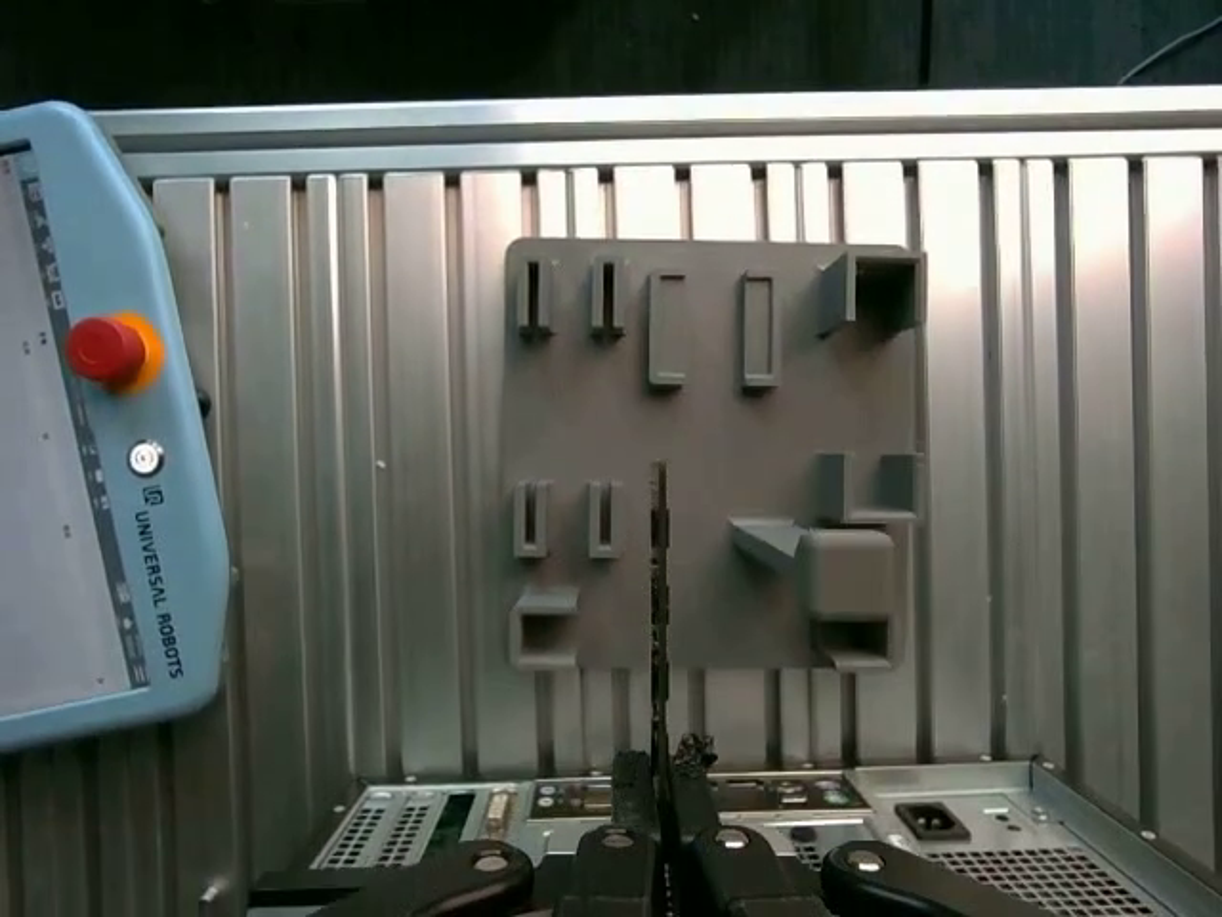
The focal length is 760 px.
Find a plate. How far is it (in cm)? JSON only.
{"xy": [766, 440], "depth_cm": 38.4}
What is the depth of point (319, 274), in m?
0.387
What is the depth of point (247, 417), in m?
0.387
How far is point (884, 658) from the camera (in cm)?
35.2
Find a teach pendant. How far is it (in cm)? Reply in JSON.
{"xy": [77, 440], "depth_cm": 35.3}
